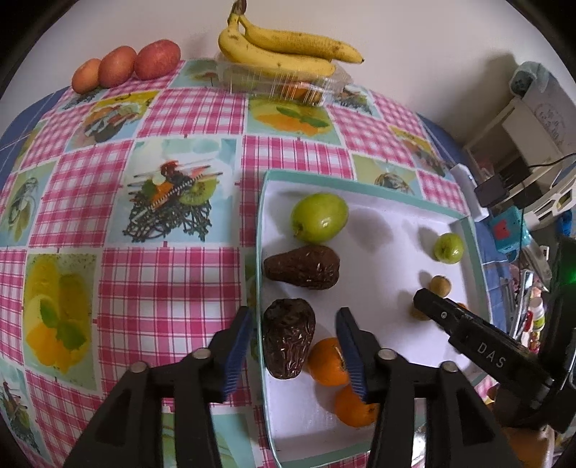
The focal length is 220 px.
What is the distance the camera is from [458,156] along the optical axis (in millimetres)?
410

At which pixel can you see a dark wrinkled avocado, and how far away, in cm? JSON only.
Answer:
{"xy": [288, 342], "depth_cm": 13.0}

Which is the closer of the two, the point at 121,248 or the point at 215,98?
the point at 121,248

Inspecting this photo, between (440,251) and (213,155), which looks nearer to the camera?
(213,155)

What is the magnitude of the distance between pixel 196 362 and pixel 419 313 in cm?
21.3

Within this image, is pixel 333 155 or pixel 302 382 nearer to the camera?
pixel 302 382

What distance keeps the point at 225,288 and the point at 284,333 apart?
59mm

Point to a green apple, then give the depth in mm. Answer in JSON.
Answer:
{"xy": [319, 217], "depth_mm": 162}

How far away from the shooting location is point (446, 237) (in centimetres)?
21.4

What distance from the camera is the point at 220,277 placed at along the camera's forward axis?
6.41 inches

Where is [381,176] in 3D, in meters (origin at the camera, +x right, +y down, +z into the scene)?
(0.111, -0.095, 0.247)

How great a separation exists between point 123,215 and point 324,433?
254 millimetres

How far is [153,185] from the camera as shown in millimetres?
169

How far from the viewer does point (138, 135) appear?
0.176m

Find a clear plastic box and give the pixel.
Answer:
(284, 83)

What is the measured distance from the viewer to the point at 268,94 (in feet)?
0.805

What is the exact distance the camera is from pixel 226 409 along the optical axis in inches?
5.06

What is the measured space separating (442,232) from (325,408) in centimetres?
26.7

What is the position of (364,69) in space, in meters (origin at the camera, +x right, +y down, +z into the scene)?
(0.149, -0.379, 0.320)

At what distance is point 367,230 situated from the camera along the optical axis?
21.4 cm
